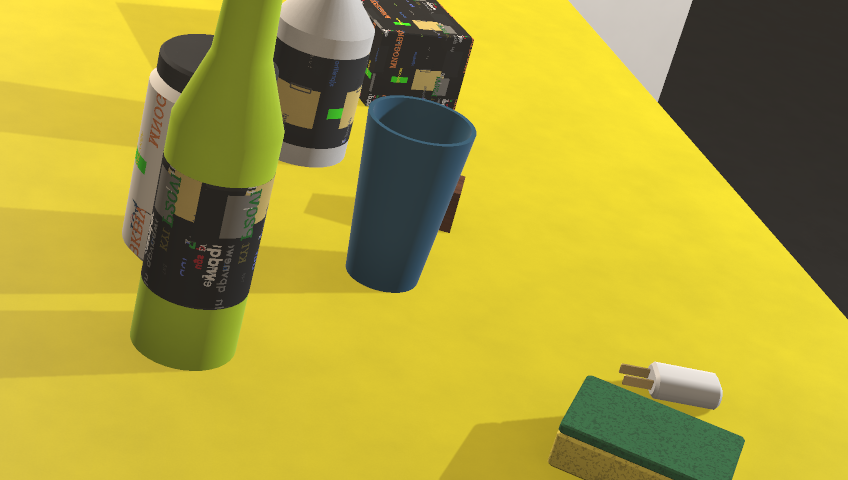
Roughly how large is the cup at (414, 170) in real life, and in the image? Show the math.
Actual size ≈ 12.3 cm
Endpoints: (397, 292), (425, 99)
Size in the image = √((425 - 397)² + (292 - 99)²) = 195 px
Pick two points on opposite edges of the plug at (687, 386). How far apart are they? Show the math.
Actual size ≈ 5.9 cm
Endpoints: (627, 375), (722, 393)
Size in the image = √((722 - 627)² + (393 - 375)²) = 97 px
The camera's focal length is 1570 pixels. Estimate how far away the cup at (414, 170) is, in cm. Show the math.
Depth = focal length · actual size / size in the image = 1570 · 12.3 / 195 = 99.0 cm
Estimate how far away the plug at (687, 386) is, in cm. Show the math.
Depth = focal length · actual size / size in the image = 1570 · 5.9 / 97 = 95.5 cm
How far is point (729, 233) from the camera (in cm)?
119.7
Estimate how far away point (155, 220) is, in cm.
83.6
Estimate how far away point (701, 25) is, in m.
3.84
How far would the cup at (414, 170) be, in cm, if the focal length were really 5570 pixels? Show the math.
Depth = focal length · actual size / size in the image = 5570 · 12.3 / 195 = 351.3 cm
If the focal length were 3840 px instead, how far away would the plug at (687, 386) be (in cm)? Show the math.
Depth = focal length · actual size / size in the image = 3840 · 5.9 / 97 = 233.6 cm
